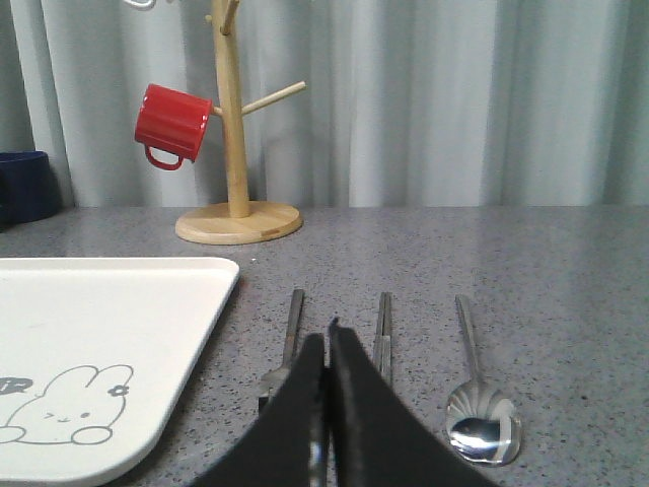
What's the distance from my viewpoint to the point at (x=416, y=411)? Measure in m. around 0.275 meters
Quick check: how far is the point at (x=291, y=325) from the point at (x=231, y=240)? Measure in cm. around 19.8 centimeters
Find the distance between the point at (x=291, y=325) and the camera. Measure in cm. around 36.7 centimeters
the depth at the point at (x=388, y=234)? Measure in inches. around 22.2 inches
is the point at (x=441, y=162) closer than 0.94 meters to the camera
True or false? true
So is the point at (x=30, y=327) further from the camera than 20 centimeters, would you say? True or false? true
